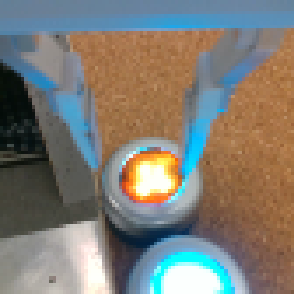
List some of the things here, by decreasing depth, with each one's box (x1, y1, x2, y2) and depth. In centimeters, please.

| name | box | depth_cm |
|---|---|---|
| black keyboard | [0, 63, 46, 164] | 167.7 |
| silver metal plate | [0, 220, 112, 294] | 68.1 |
| gray round container | [102, 136, 203, 242] | 22.1 |
| gray round container | [126, 234, 248, 294] | 20.3 |

